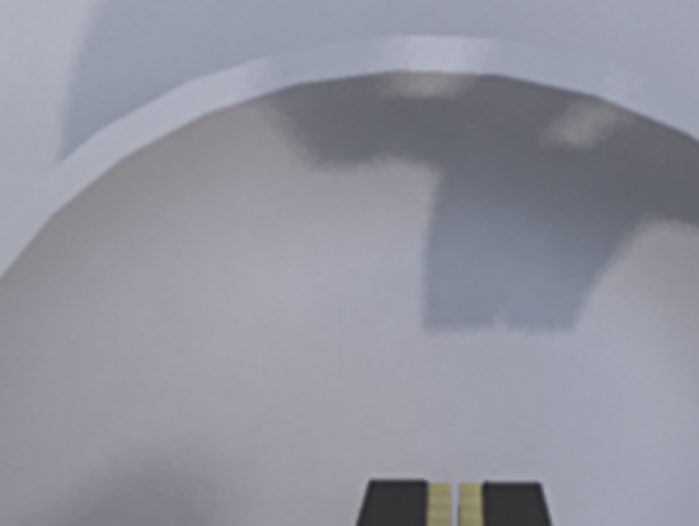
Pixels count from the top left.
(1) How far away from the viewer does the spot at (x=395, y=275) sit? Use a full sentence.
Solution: Along the camera's viewing axis, the spot at (x=395, y=275) is 11.0 centimeters out.
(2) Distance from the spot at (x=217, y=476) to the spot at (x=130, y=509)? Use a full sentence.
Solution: The estimated distance from the spot at (x=217, y=476) to the spot at (x=130, y=509) is 1.1 centimeters.
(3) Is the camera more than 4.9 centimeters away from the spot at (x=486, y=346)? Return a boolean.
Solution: True
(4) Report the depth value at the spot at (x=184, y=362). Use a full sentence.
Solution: The depth of the spot at (x=184, y=362) is 11.5 centimeters.
